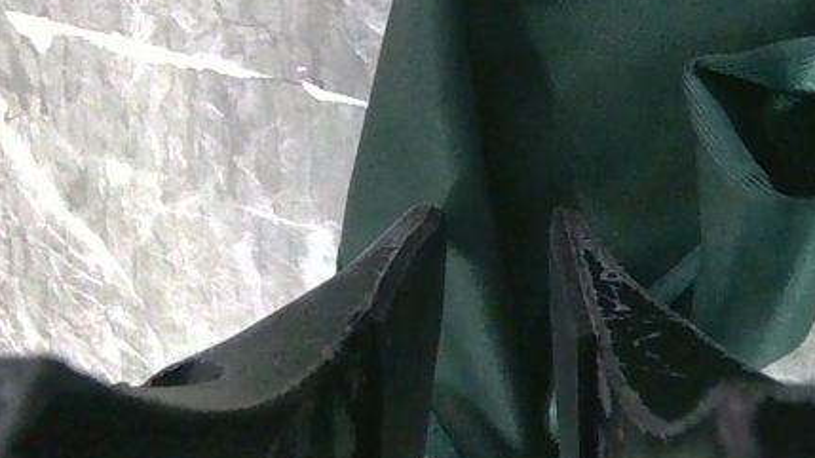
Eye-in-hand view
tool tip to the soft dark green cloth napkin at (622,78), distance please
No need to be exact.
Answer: ~0.04 m
